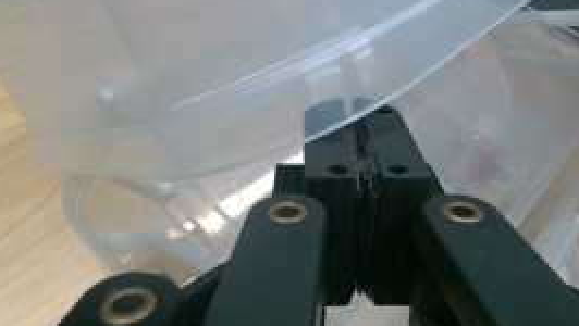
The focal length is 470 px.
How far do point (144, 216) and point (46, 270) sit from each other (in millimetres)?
65

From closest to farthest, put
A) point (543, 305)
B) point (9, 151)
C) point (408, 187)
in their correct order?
point (543, 305) → point (408, 187) → point (9, 151)

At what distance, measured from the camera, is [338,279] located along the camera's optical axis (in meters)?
0.087

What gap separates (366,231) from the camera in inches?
3.53

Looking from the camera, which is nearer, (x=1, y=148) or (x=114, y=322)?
(x=114, y=322)

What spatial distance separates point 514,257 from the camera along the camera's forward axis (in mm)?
65

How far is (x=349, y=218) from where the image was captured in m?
0.086

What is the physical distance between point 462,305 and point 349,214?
2.9cm

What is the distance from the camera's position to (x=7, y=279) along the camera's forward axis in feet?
0.951

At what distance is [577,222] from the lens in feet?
0.778

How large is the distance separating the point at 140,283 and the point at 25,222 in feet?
0.958

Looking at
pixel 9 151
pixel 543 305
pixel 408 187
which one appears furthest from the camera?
pixel 9 151

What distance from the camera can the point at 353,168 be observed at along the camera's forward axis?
8.9 centimetres

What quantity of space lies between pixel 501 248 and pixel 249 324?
0.038 meters

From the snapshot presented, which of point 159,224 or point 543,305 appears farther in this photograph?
point 159,224

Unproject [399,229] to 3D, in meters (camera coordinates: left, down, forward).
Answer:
(-0.020, 0.012, 0.084)

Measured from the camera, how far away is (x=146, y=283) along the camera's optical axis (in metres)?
0.065

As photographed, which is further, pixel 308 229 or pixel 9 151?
pixel 9 151

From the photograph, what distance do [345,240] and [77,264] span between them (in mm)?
261

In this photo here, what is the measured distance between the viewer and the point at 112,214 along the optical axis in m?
0.322

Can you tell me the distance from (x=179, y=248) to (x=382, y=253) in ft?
0.804

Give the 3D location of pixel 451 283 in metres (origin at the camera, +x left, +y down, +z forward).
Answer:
(-0.023, 0.017, 0.065)

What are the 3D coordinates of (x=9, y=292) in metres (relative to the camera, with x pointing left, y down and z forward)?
(0.163, 0.075, 0.285)
